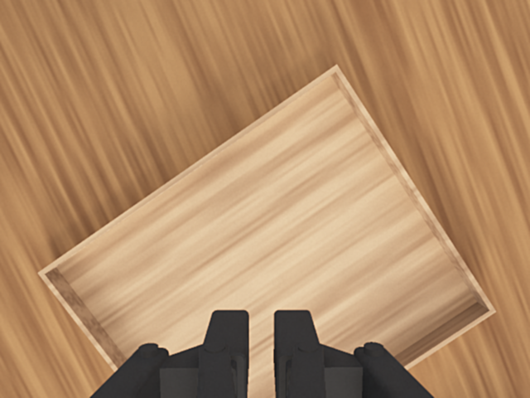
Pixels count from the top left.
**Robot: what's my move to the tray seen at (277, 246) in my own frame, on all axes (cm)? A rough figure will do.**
right by 1; up by 1; forward by 7

